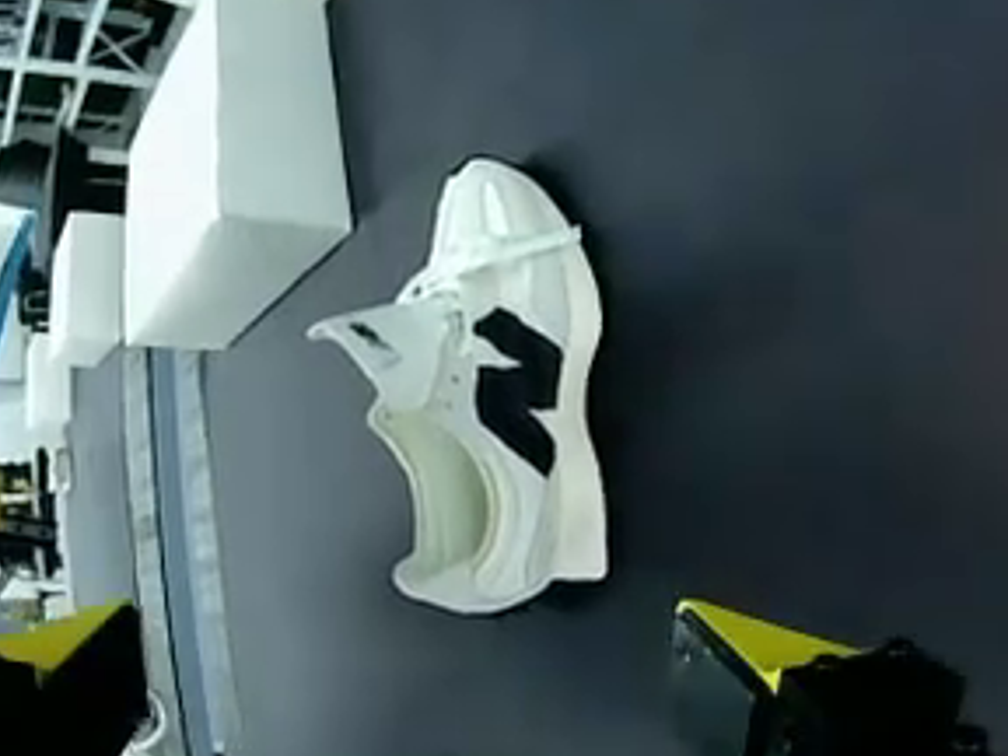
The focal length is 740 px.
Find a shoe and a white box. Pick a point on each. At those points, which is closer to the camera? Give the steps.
Shoe: pixel (477, 358), depth ≈ 42.3 cm
White box: pixel (236, 204), depth ≈ 64.0 cm
Compare the depths: 42.3 < 64.0
Closer to the camera: shoe
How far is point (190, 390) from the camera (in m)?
1.13
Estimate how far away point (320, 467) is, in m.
0.75
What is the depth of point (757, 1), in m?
0.34
